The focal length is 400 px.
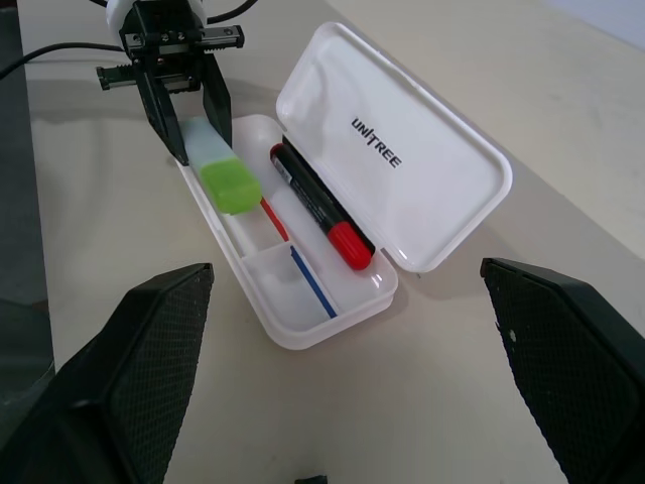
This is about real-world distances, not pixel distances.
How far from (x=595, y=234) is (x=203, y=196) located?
310 mm

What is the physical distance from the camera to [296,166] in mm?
304

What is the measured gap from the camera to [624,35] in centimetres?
54.7

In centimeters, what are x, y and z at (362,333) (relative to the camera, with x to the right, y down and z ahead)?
(2.8, 5.8, 25.2)

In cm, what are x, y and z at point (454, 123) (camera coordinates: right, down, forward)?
(8.0, -6.9, 23.3)

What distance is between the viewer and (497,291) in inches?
3.70

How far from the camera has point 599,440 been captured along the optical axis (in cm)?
6.1

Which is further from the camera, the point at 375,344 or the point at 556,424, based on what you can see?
the point at 375,344

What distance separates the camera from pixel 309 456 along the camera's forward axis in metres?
0.206

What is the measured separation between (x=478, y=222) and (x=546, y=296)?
154 mm

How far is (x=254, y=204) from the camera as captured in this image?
267 millimetres

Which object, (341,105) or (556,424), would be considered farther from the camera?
(341,105)

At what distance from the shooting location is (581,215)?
33.4cm

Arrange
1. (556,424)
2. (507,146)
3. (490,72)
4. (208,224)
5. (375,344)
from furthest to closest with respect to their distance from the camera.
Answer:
(490,72) → (507,146) → (208,224) → (375,344) → (556,424)

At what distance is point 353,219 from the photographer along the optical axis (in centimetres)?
28.0

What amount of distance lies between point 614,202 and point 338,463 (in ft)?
1.064

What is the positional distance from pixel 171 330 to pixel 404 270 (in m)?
0.226

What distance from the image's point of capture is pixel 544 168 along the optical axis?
36.8cm

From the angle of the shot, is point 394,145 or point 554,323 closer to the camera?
point 554,323

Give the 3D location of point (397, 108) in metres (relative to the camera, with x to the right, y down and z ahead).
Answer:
(0.054, -0.089, 0.268)

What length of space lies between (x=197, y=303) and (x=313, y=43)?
283 millimetres

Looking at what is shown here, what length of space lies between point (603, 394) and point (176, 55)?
292mm

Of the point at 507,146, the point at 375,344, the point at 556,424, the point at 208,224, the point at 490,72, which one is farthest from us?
the point at 490,72
